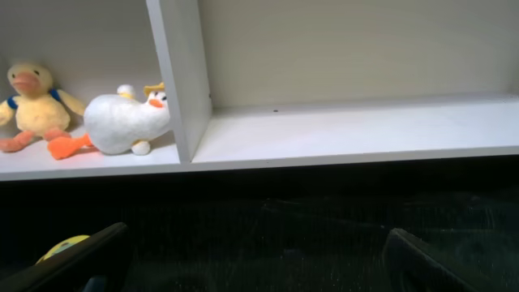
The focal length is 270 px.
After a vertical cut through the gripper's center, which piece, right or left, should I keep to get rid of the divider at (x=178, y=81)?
Right
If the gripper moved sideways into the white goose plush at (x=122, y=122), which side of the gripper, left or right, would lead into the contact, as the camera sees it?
Left
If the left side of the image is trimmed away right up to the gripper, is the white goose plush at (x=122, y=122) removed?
Yes
